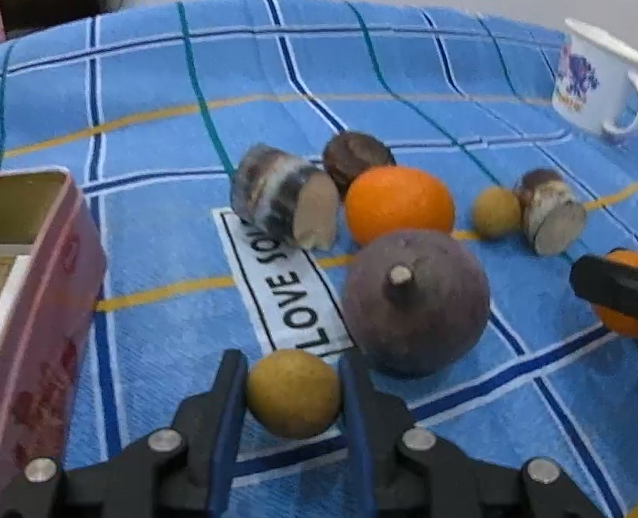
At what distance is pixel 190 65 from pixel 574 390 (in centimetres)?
32.1

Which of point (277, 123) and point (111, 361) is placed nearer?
point (111, 361)

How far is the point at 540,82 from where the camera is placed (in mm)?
383

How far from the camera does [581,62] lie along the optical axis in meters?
0.302

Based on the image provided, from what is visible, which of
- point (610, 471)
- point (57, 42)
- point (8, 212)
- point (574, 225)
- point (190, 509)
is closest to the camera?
point (190, 509)

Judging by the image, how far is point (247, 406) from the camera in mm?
108

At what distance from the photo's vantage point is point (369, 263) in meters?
0.131

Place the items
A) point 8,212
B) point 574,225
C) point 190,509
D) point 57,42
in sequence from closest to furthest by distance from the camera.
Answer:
point 190,509 < point 8,212 < point 574,225 < point 57,42

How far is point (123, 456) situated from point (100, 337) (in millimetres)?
89

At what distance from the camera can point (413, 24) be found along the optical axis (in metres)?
0.342

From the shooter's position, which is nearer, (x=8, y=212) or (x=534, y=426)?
(x=534, y=426)

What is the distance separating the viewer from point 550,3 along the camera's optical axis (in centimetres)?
93.7

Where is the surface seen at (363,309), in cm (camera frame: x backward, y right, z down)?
(-13.0, 1.4, 1.6)

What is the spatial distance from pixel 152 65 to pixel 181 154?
0.104 meters

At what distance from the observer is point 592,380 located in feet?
0.475

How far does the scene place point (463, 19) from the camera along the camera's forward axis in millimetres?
364

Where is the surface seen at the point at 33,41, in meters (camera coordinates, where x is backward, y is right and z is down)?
(-0.251, -0.236, -0.184)

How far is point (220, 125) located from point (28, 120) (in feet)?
0.486

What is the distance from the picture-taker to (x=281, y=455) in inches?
4.76

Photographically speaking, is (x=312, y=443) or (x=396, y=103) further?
(x=396, y=103)

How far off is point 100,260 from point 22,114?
0.181 m

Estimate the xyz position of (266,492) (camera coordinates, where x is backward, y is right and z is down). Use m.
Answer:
(-0.111, -0.015, 0.071)
